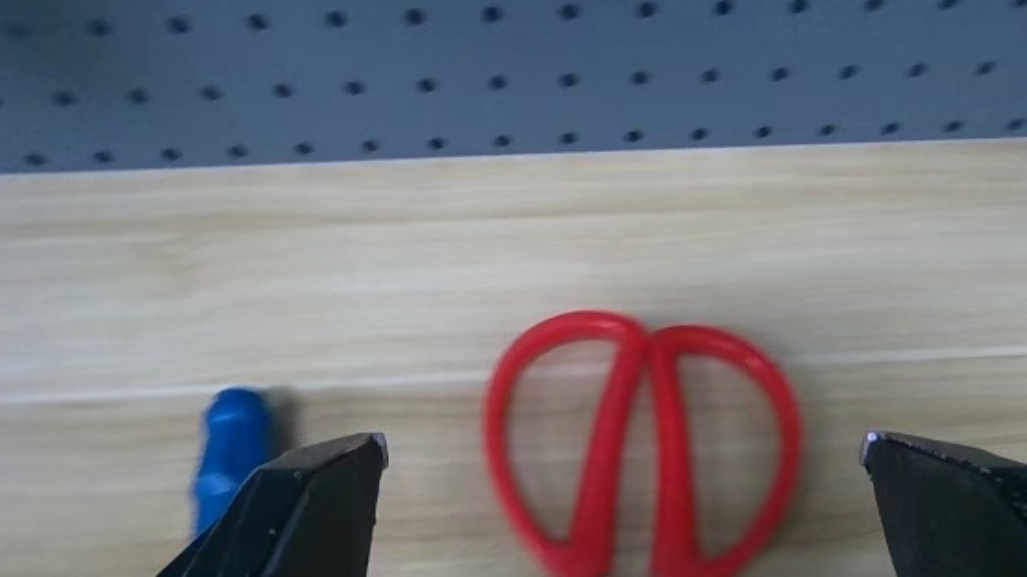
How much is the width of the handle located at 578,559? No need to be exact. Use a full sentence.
For the handle located at 578,559, the width is 4 centimetres.
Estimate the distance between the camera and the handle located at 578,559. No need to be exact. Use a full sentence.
Measured from the camera, the handle located at 578,559 is 19 centimetres away.
